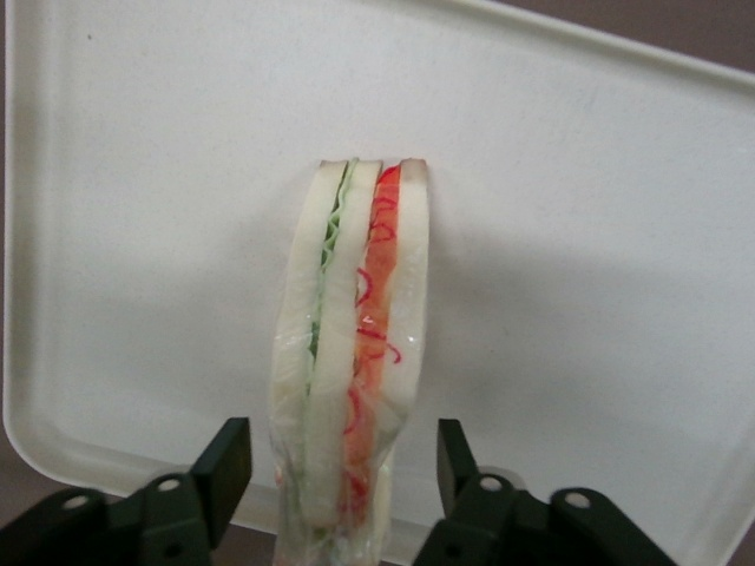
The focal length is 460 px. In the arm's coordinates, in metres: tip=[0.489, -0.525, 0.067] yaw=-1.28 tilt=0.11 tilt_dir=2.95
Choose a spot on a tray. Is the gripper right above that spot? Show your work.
Tray: pixel (174, 124)
Spot straight below the gripper: (346, 435)
Gap right in the image ~ -0.079 m
Gap up in the image ~ 0.111 m
Image right, in the arm's axes = (cos(yaw), sin(yaw)) = (cos(-1.28), sin(-1.28)) = (0.287, -0.958)
Image up, in the arm's axes = (-sin(yaw), cos(yaw)) = (0.958, 0.287)
Move = gap right * image right + gap up * image up = -0.079 * (0.287, -0.958) + 0.111 * (0.958, 0.287) = (0.084, 0.108) m
Goal = tip + move = (0.489, -0.525) + (0.084, 0.108) = (0.573, -0.417) m
Length of the move = sqrt(0.084**2 + 0.108**2) = 0.137 m
Lined up (within 0.02 m)? 0.137 >= 0.02, so no
